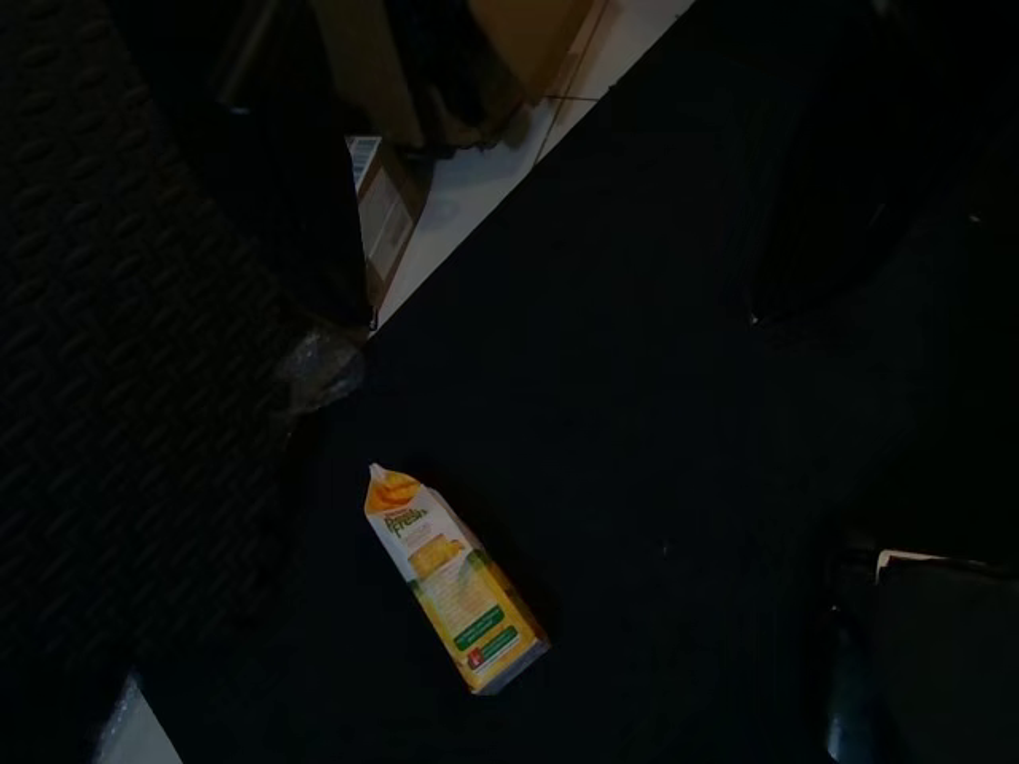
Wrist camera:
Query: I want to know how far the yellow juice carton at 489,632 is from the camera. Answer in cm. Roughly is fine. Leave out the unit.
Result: 52
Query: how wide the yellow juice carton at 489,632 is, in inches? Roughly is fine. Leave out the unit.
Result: 3
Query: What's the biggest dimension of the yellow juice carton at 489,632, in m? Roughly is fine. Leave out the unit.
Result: 0.22
